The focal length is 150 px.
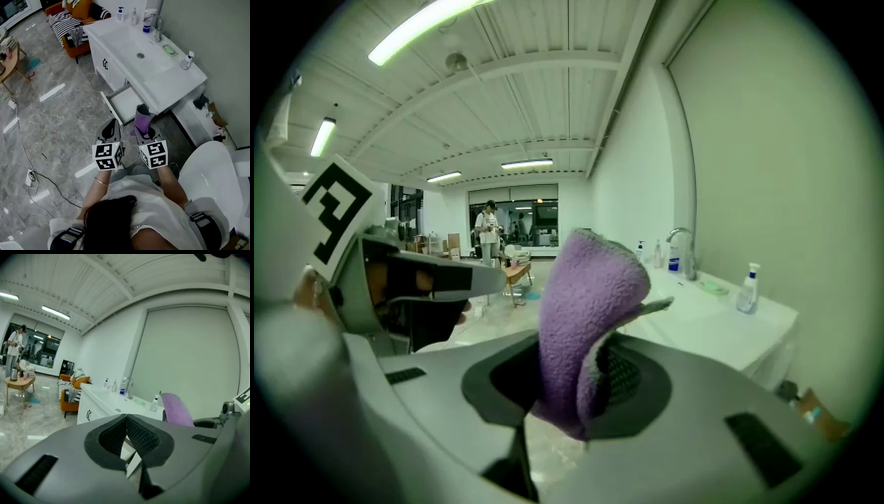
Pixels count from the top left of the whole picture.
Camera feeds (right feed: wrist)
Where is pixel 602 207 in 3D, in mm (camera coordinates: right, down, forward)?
(681, -967, 2890)

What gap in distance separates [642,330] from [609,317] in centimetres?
32.5

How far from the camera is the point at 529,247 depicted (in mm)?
4799

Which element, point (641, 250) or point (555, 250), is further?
point (555, 250)

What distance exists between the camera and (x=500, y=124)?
1.946 meters

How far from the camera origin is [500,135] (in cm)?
226.7

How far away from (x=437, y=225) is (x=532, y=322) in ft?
18.762

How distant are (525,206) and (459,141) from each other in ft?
8.603

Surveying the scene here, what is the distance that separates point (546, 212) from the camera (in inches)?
181.31

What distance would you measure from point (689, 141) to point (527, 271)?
2529 millimetres

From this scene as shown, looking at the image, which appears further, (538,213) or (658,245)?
(538,213)

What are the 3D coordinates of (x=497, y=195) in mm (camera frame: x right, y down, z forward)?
(-2358, -1965, 4433)

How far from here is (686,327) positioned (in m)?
0.306

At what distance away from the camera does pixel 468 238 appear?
183.11 inches

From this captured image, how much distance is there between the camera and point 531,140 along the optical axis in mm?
2567

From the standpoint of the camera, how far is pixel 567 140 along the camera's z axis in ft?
8.561

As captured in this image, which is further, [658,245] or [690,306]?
[658,245]
